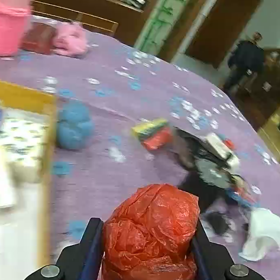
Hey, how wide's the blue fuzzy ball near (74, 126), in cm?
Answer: 4.9 cm
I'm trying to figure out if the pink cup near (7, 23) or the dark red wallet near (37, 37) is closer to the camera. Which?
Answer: the pink cup
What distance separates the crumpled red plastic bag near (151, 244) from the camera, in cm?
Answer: 10.1 cm
